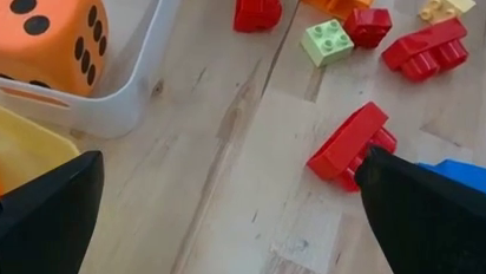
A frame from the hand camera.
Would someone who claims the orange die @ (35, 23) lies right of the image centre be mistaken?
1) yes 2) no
1
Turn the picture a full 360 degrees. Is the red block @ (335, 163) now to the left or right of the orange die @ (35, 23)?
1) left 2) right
2
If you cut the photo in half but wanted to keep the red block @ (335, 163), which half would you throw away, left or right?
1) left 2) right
1
